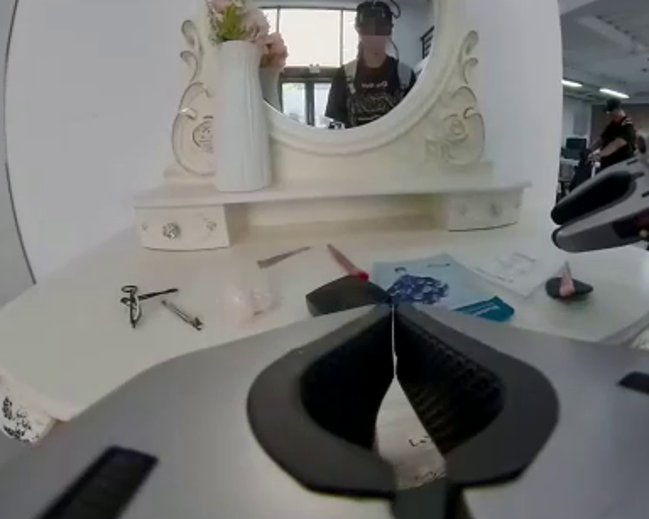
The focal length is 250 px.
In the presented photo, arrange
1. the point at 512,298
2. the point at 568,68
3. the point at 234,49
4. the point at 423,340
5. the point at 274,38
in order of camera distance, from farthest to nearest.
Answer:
the point at 568,68
the point at 274,38
the point at 234,49
the point at 512,298
the point at 423,340

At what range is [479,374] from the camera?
0.064 m

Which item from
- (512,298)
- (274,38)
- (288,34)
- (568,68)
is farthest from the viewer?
(568,68)

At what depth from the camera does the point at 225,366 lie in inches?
3.20

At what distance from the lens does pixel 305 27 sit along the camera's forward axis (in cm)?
38.2

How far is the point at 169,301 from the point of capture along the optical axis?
0.307 metres

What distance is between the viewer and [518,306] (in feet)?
0.745

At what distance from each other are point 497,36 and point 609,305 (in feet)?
1.957

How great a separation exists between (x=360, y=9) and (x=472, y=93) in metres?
0.307

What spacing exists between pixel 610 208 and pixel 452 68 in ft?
1.426

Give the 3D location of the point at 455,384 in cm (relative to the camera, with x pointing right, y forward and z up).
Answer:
(3.9, 7.5, -4.3)

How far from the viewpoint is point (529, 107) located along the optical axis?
41.1cm

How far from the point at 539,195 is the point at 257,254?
702 millimetres

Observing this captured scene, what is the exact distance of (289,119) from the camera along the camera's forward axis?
445mm

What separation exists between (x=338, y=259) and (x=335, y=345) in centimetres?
28.7

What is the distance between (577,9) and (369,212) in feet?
11.344

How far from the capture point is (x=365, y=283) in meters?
0.281

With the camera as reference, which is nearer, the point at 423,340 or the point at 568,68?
the point at 423,340

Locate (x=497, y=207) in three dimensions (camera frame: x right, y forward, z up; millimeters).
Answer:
(317, 393, 84)

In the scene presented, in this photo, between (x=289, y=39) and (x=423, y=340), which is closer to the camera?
(x=423, y=340)

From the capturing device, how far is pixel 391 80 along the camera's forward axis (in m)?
0.423

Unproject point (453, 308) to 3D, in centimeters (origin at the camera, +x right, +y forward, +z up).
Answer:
(12.8, 24.4, -5.6)
